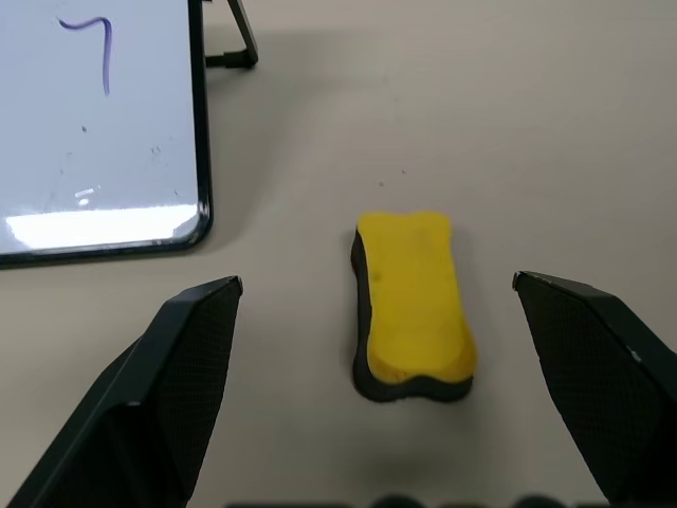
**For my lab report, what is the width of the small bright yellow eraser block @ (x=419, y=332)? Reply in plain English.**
The real width of the small bright yellow eraser block @ (x=419, y=332) is roughly 3.0 cm.

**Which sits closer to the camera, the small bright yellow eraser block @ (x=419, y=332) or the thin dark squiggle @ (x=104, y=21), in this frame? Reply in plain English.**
Of the thin dark squiggle @ (x=104, y=21) and the small bright yellow eraser block @ (x=419, y=332), the one nearer the lens is the small bright yellow eraser block.

